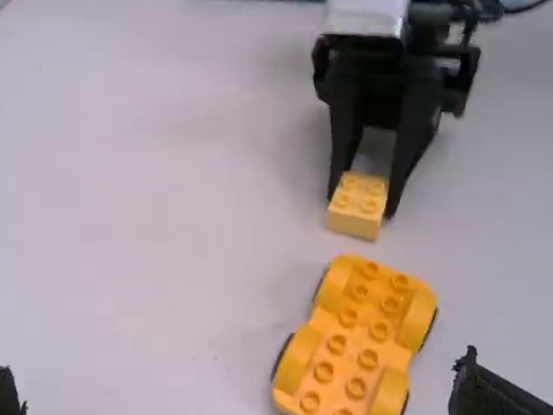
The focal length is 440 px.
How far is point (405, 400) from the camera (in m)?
0.194
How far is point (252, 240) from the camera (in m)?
0.285
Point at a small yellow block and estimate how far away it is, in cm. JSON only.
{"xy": [355, 210], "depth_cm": 27.2}
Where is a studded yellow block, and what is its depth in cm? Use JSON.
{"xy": [340, 377], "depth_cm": 20.6}
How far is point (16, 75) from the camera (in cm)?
42.0
